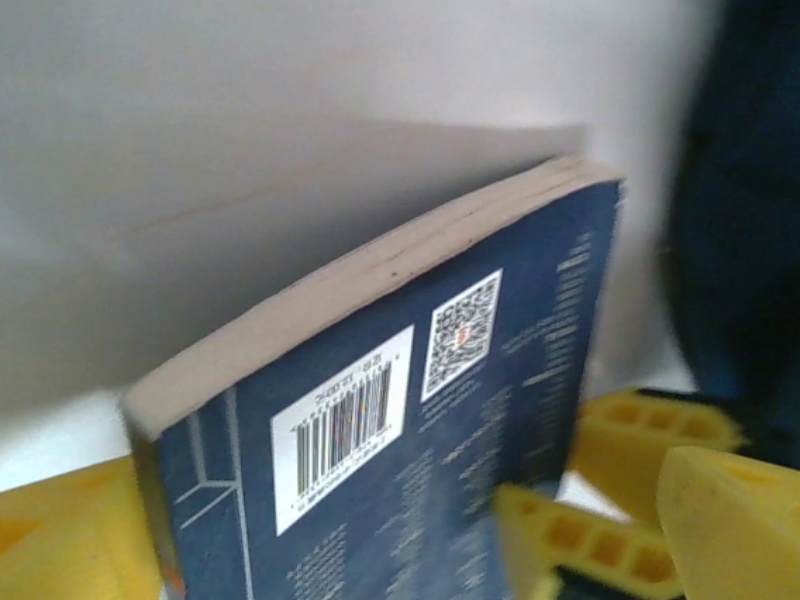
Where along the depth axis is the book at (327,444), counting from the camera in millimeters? 103 mm.
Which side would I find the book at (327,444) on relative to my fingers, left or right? Left.
